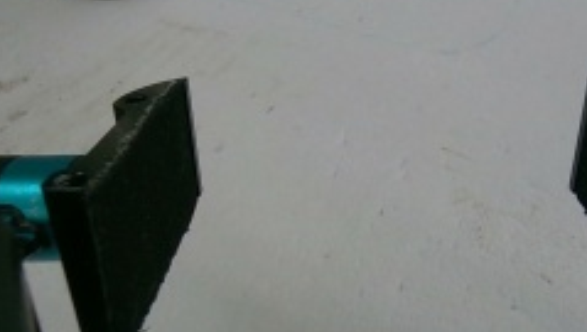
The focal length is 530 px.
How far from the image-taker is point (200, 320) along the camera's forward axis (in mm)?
184

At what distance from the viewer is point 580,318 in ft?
0.54

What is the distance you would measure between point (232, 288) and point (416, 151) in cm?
9.4

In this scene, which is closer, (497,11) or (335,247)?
(335,247)

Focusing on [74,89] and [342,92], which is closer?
[342,92]

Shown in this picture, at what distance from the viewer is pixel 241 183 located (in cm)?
22.4

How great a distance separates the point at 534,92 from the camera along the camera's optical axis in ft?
0.79

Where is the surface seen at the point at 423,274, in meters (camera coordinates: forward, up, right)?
(0.184, -0.037, 0.046)

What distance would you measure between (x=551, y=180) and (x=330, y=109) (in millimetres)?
102

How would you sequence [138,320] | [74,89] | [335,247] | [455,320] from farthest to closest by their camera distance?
[74,89]
[335,247]
[455,320]
[138,320]

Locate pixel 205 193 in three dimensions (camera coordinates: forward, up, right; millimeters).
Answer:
(222, -11, -35)

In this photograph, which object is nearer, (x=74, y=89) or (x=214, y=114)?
(x=214, y=114)

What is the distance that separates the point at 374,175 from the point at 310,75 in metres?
0.08

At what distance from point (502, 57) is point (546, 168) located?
0.250 feet

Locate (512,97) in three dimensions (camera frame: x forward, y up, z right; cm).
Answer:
(23.8, 3.2, 10.2)

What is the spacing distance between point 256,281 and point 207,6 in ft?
0.65

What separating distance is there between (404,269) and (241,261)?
0.191 feet

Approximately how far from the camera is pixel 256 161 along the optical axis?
23.1cm

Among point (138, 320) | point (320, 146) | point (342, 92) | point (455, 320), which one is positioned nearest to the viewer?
point (138, 320)

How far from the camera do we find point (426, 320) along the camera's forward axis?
6.77 inches

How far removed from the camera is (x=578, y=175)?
110 mm

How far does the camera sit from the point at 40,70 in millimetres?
300

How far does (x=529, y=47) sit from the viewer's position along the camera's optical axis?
0.26 metres
